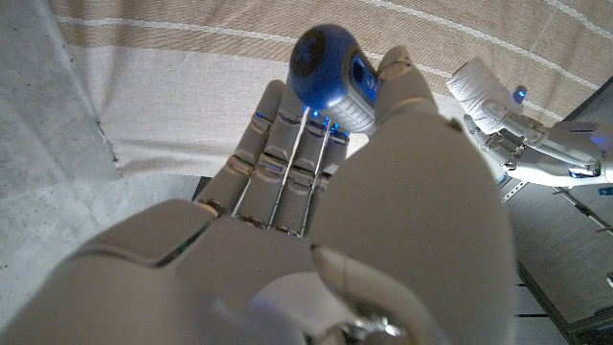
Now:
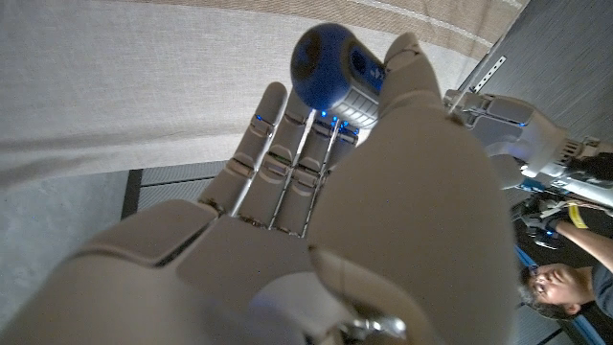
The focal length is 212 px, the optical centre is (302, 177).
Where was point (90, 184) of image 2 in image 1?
[172, 187]
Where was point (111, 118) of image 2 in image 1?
[216, 134]
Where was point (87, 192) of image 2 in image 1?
[169, 192]
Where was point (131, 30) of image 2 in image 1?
[252, 76]
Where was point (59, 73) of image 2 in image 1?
[198, 98]
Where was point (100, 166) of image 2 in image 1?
[194, 169]
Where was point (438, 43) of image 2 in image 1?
hidden
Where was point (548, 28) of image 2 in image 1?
out of view
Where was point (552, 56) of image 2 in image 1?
out of view
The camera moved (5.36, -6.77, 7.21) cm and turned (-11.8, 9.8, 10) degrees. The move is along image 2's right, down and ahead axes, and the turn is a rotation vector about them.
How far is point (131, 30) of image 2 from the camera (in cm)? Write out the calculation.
Same point in image 1: (252, 76)
Lens distortion: small, but non-square pixels can throw off triangulation
Depth by eye ≈ 43.2 cm
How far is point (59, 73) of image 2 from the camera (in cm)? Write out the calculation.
Same point in image 1: (198, 98)
Lens distortion: small, but non-square pixels can throw off triangulation
Depth by eye ≈ 44.6 cm
